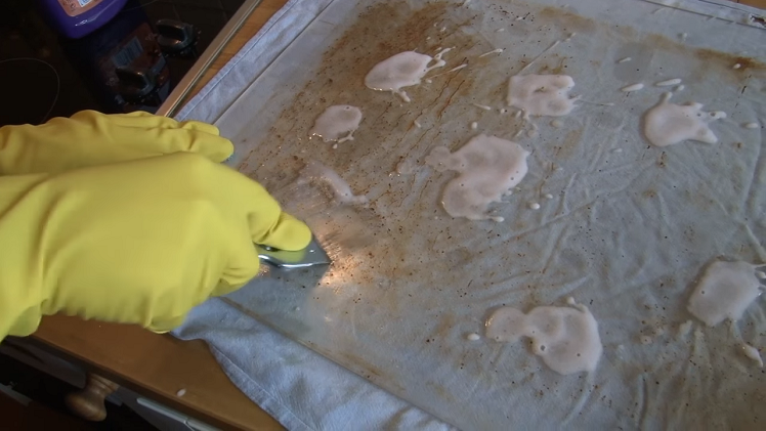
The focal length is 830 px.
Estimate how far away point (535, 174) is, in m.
0.594
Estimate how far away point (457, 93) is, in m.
0.652
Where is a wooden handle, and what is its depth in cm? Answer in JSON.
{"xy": [91, 398], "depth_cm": 56.8}
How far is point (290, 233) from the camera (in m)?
0.556
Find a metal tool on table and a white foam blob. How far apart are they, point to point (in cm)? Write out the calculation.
Metal tool on table: pixel (295, 256), depth ≈ 57.3 cm
White foam blob: pixel (552, 335), depth ≈ 52.5 cm
Gap in the image plane ≈ 17.5 cm
Depth gap = 57.3 - 52.5 = 4.8 cm
Straight-line distance = sqrt(gap in the image plane^2 + depth gap^2) = sqrt(17.5^2 + 4.8^2) = 18.1 cm
